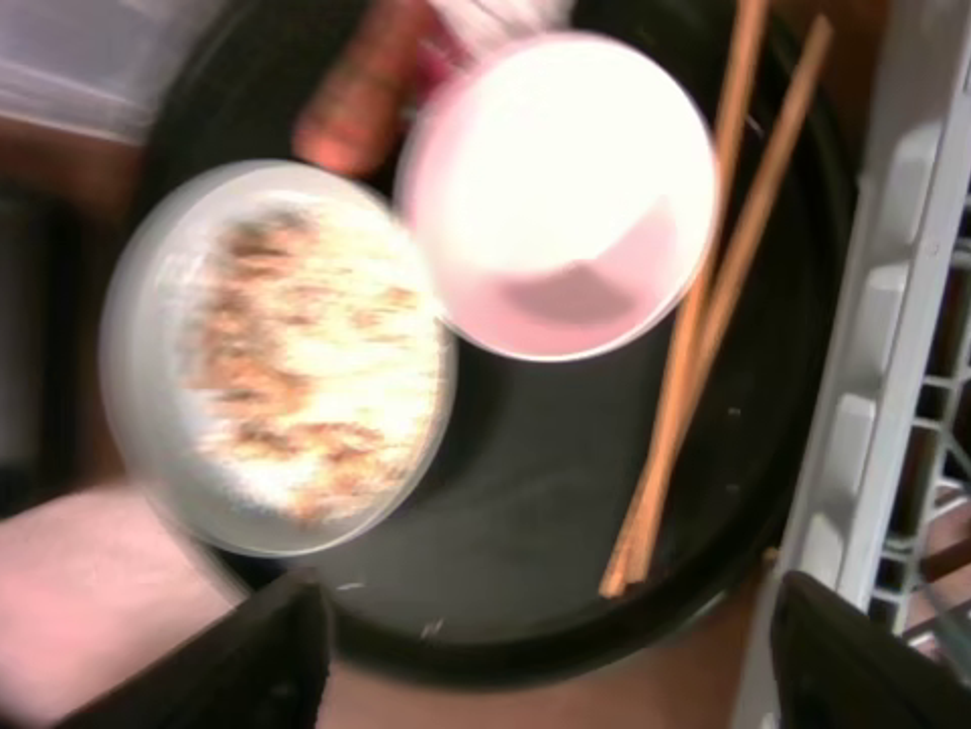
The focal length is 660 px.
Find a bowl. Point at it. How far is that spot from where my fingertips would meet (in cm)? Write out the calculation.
Where the fingertips would meet: pixel (538, 603), depth ≈ 9.5 cm
Bowl: pixel (557, 173), depth ≈ 29.2 cm
Ahead = object depth - fingertip depth = 29.2 - 9.5 = 19.7 cm
Right of the fingertips ≈ 0.8 cm
Down from the fingertips ≈ -11.9 cm
Total distance = sqrt(ahead^2 + right^2 + down^2) = sqrt(19.7^2 + 0.8^2 + (-11.9)^2) = 23.0 cm
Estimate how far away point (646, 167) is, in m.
0.270
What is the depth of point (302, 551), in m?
0.323
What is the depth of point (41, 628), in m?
0.393
